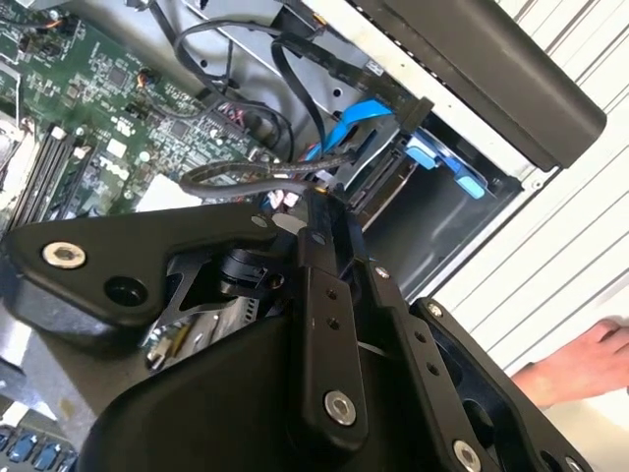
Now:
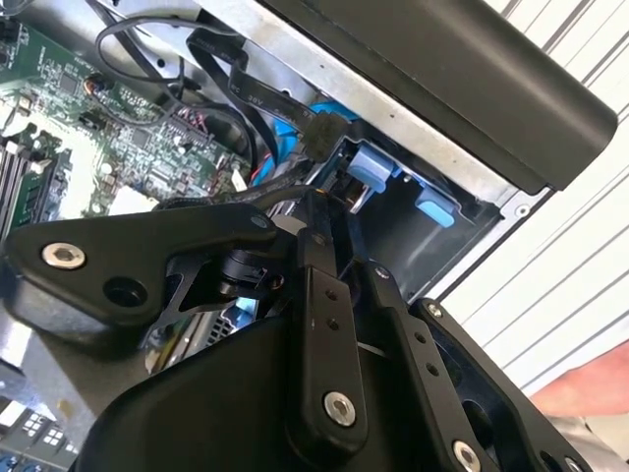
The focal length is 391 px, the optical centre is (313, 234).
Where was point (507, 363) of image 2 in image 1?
[490, 346]
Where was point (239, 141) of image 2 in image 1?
[269, 136]
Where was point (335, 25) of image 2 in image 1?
[416, 35]
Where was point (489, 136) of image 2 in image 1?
[519, 124]
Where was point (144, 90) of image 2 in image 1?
[188, 86]
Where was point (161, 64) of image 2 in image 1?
[204, 64]
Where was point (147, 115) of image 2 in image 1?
[188, 109]
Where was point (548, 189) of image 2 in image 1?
[557, 167]
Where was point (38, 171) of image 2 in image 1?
[80, 156]
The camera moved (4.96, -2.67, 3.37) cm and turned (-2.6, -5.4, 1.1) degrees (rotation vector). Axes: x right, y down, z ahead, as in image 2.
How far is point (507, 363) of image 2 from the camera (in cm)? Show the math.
Same point in image 1: (490, 346)
Lens distortion: small
Corrected for the turn = (490, 346) rotated by (2.6, 5.4, -1.1) degrees = (536, 328)
Disparity in y = 328 − 363 = -35 px
Pixels from centre = 328 − 234 = 94 px
Depth = (focal length × move down − pixels from centre × move ahead) / disparity = (391 × (-2.67) − 94 × 3.37) / (-35) = (-1043.97 − 316.78) / (-35) = -1360.75 / (-35) = 38.9 cm
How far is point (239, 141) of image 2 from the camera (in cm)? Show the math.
Same point in image 1: (269, 136)
Lens distortion: small
Corrected for the turn = (269, 136) rotated by (2.6, 5.4, -1.1) degrees = (304, 118)
Disparity in x = 304 − 239 = 65 px
Pixels from centre = 304 − 313 = -9 px
Depth = (focal length × move right − pixels from centre × move ahead) / disparity = (391 × 4.96 − (-9) × 3.37) / 65 = (1939.36 − (-30.33)) / 65 = 1969.69 / 65 = 30.3 cm
